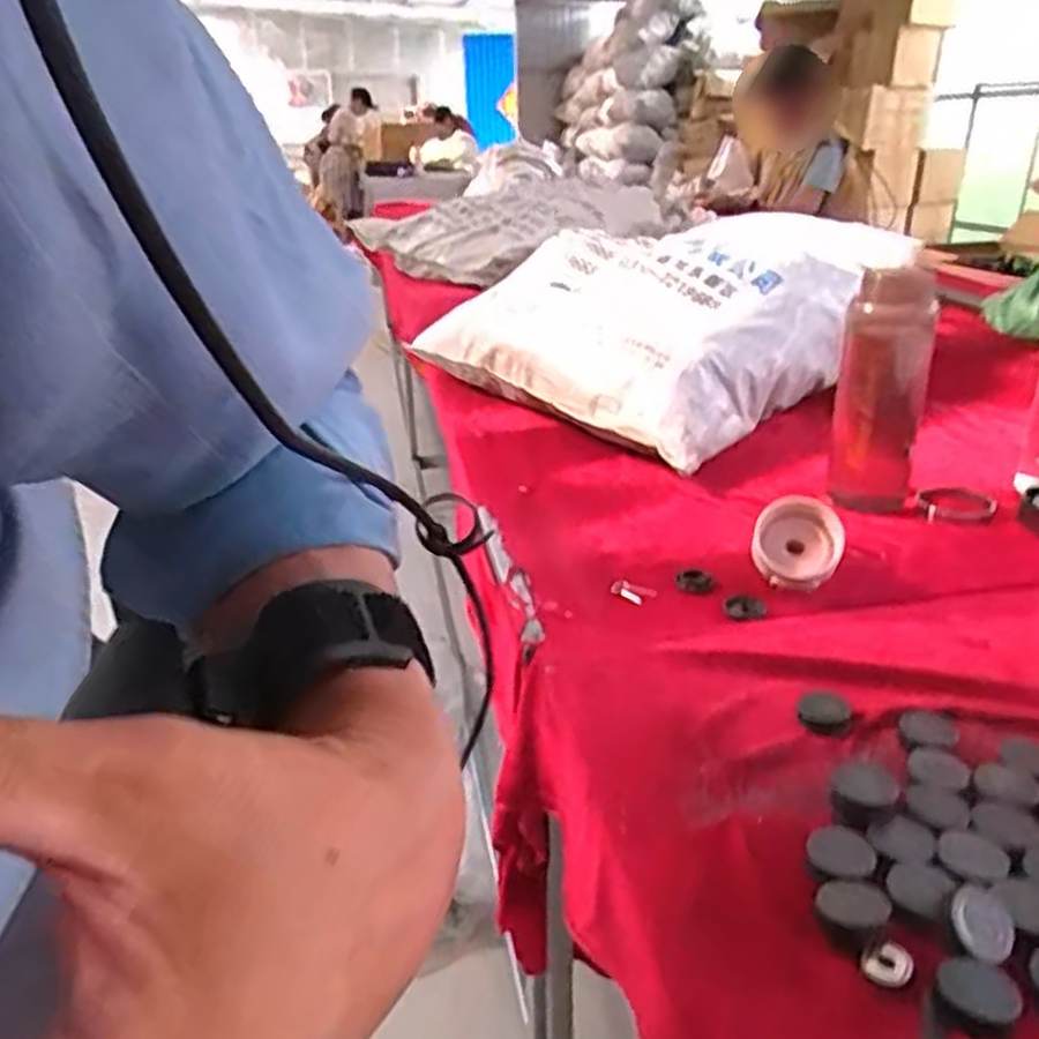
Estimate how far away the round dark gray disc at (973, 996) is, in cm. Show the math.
Edges: (934, 996), (1022, 996)
Actual size ≈ 3.8 cm
Apparent size = 1022 - 934 = 88 px
Focal length ≈ 860 px
Distance = focal length * actual size / apparent size = 860 * 3.8 / 88 = 37.1 cm
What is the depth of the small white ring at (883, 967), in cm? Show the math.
Edges: (859, 965), (914, 965)
Actual size ≈ 2.5 cm
Apparent size = 914 - 859 = 55 px
Distance = focal length * actual size / apparent size = 860 * 2.5 / 55 = 39.1 cm
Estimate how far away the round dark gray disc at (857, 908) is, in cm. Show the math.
Edges: (814, 904), (891, 907)
Actual size ≈ 3.7 cm
Apparent size = sqrt((891 - 814)^2 + (907 - 904)^2) = 77 px
Distance = focal length * actual size / apparent size = 860 * 3.7 / 77 = 41.3 cm
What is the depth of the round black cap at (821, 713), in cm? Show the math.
Edges: (796, 713), (853, 713)
Actual size ≈ 3.7 cm
Apparent size = 853 - 796 = 57 px
Distance = focal length * actual size / apparent size = 860 * 3.7 / 57 = 55.8 cm
